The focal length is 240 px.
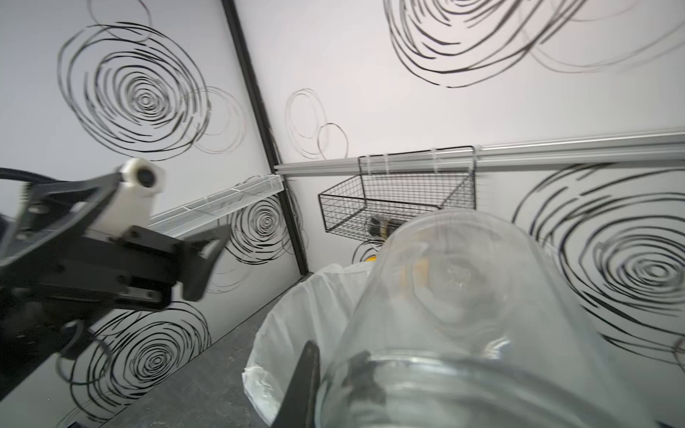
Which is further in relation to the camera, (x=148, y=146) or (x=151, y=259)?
(x=148, y=146)

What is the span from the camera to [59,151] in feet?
1.733

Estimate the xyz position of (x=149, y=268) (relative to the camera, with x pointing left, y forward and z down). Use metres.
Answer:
(0.188, 0.230, 0.050)

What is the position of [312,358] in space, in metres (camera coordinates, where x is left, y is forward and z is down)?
(0.010, 0.081, 0.045)

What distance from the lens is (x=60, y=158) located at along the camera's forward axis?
530mm

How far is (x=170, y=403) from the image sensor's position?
0.591 metres

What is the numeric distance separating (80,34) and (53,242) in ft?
2.304

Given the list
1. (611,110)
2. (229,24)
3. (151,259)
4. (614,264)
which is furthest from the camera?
(229,24)

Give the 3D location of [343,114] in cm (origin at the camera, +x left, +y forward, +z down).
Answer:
(-0.2, 63.2, -24.2)

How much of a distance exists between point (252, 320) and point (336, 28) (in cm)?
82.4

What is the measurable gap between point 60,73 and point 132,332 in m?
0.619

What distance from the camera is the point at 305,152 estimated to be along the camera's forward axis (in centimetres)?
79.3

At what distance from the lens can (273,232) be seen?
3.083 feet

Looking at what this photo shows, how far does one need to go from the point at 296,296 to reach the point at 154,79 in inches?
26.79

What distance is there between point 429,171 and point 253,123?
63.4cm

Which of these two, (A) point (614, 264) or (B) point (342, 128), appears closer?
(A) point (614, 264)

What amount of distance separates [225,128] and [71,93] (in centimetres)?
34.2

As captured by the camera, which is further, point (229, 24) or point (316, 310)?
point (229, 24)

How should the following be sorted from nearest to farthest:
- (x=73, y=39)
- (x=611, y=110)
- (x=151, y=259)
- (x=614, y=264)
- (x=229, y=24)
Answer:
(x=151, y=259) < (x=611, y=110) < (x=614, y=264) < (x=73, y=39) < (x=229, y=24)

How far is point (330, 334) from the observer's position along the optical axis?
42.6 centimetres

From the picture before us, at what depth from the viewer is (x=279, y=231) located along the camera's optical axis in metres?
0.959

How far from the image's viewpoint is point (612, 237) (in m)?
0.382

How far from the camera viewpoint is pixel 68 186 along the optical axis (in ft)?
0.553
